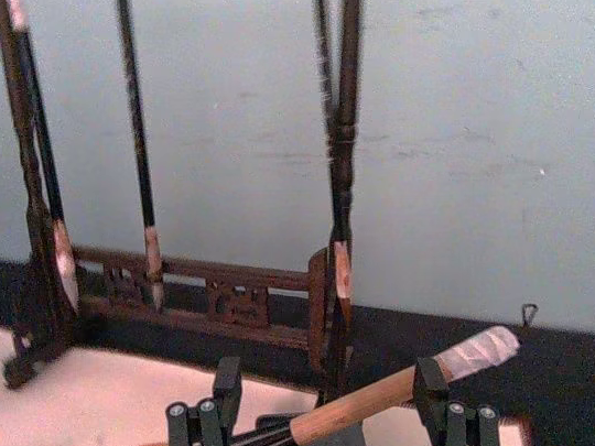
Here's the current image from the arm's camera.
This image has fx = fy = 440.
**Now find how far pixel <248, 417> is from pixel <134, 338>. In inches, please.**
5.9 in

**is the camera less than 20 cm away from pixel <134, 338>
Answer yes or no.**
No

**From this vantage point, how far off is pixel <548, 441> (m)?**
0.289 m

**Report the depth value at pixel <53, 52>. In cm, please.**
48.9 cm

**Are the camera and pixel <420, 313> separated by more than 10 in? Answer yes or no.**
Yes

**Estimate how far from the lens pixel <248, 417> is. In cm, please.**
31.9 cm

